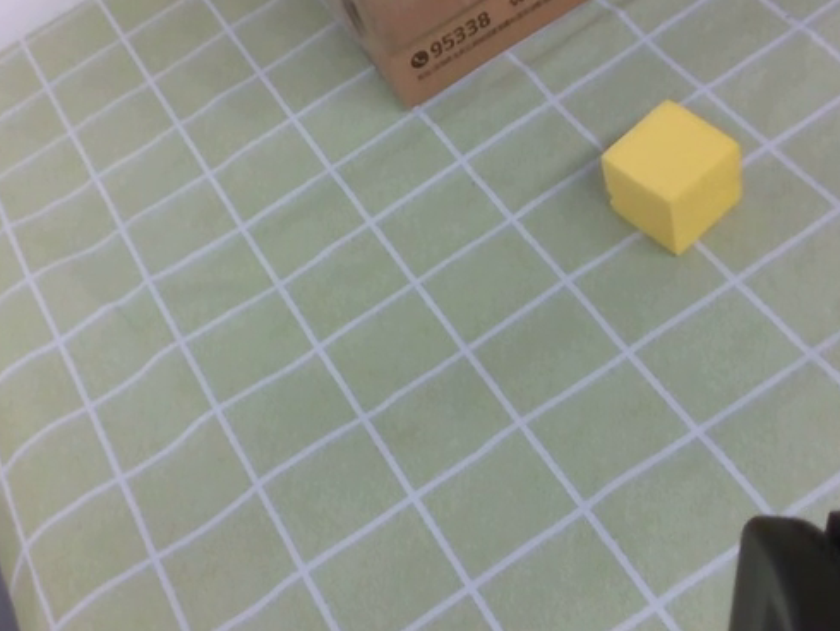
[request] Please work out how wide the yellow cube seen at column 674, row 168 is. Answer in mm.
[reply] About 48 mm.
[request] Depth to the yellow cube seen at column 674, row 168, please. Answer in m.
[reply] About 0.380 m.
